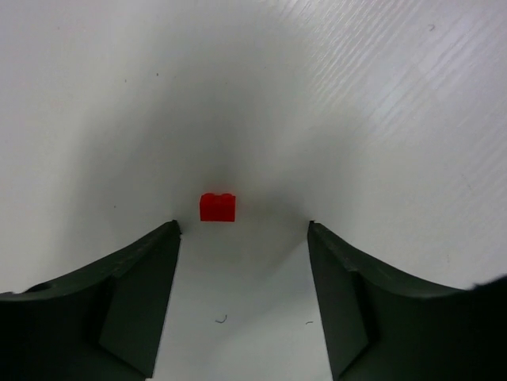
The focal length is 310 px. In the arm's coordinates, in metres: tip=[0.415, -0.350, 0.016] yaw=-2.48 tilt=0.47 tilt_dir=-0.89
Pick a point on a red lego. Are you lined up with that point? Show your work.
Red lego: pixel (217, 208)
Where the gripper would land: (242, 228)
Gap right in the picture ≈ -0.011 m
Gap up in the picture ≈ 0.014 m
Picture right, in the arm's axes = (cos(yaw), sin(yaw)) = (cos(-2.48), sin(-2.48)) = (-0.789, -0.614)
Picture up, in the arm's axes = (-sin(yaw), cos(yaw)) = (0.614, -0.789)
Move = gap right * picture right + gap up * picture up = -0.011 * (-0.789, -0.614) + 0.014 * (0.614, -0.789) = (0.017, -0.004) m
New position = tip + move = (0.415, -0.350) + (0.017, -0.004) = (0.432, -0.354) m
Distance to move = sqrt(0.017^2 + (-0.004)^2) = 0.017 m
Lined up (within 0.02 m)? 0.017 < 0.02, so yes
